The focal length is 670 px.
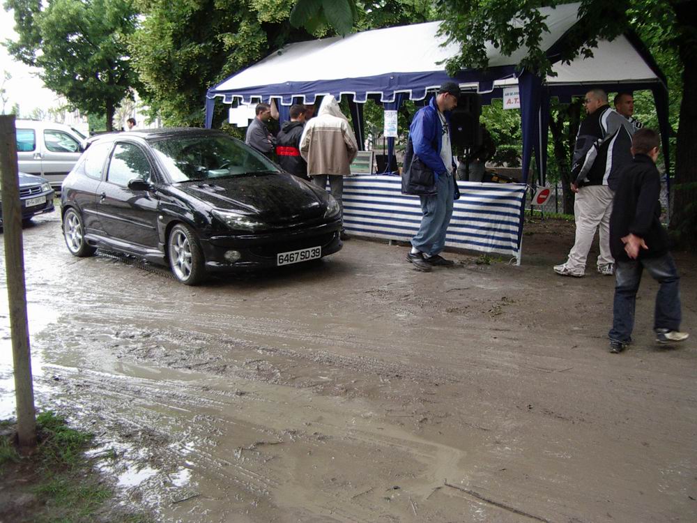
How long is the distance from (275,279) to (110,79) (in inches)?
732

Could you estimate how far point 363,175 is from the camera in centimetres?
1068

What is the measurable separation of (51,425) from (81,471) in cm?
58

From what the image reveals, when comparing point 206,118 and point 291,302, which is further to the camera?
point 206,118

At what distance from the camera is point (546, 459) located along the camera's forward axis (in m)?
3.60

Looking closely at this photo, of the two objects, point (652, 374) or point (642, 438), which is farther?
point (652, 374)

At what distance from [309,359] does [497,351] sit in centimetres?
149

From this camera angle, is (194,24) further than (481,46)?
Yes

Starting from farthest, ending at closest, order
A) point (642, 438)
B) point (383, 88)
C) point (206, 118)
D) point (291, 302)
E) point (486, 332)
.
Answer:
1. point (206, 118)
2. point (383, 88)
3. point (291, 302)
4. point (486, 332)
5. point (642, 438)

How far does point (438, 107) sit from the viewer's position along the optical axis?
314 inches

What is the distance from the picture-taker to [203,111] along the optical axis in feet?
51.7

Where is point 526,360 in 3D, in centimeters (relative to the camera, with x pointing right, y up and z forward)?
(136, -75, 512)

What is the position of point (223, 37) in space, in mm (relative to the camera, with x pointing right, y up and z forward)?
(-2696, 4829, 14461)

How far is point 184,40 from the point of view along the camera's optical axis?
15344 mm

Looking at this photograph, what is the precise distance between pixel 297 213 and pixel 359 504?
4.78 meters

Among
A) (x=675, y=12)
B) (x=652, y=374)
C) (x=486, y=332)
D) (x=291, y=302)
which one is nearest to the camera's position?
(x=652, y=374)

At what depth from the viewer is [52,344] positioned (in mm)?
5785

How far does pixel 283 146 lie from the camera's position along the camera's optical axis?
10.7 meters

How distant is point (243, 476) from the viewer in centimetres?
350

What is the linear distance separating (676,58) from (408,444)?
29.2ft

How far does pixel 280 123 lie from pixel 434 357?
7795 millimetres

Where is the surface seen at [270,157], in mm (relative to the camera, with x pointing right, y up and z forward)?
(-1287, 1725, 11109)

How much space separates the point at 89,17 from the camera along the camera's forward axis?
74.6 ft
